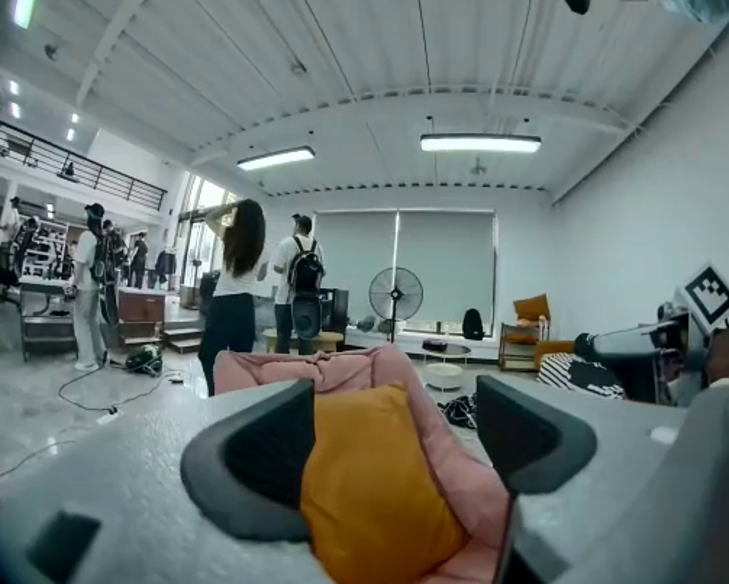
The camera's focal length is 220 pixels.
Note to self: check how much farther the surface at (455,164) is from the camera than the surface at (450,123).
Looks like 77 centimetres.
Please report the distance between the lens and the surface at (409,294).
Approximately 317 centimetres.
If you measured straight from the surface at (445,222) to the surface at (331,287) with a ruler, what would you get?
246 centimetres or so.
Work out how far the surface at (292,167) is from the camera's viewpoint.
Close to 321 centimetres.
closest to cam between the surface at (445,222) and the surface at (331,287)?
That's the surface at (445,222).
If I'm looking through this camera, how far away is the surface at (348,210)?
Roughly 403 centimetres from the viewpoint.
